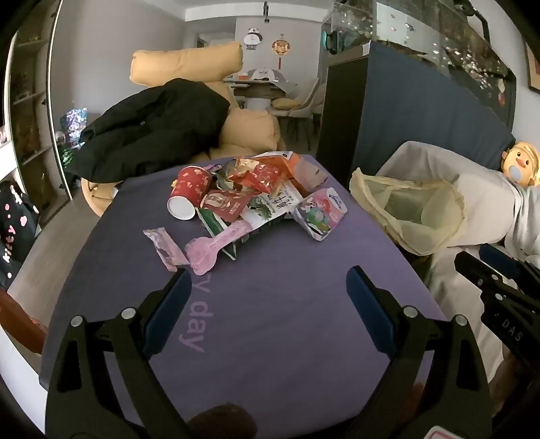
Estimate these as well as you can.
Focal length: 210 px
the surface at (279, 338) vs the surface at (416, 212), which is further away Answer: Comparing the surface at (416, 212) and the surface at (279, 338), the more distant object is the surface at (416, 212).
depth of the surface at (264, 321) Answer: The surface at (264, 321) sits 19.5 centimetres from the camera.
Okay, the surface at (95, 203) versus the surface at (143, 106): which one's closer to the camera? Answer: Depth-wise, of the surface at (95, 203) and the surface at (143, 106), the nearer is the surface at (95, 203).
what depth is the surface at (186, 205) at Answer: From where the picture was taken, the surface at (186, 205) is about 31.7 centimetres away.
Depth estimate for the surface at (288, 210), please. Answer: Along the camera's viewing axis, the surface at (288, 210) is 31.1 centimetres out.
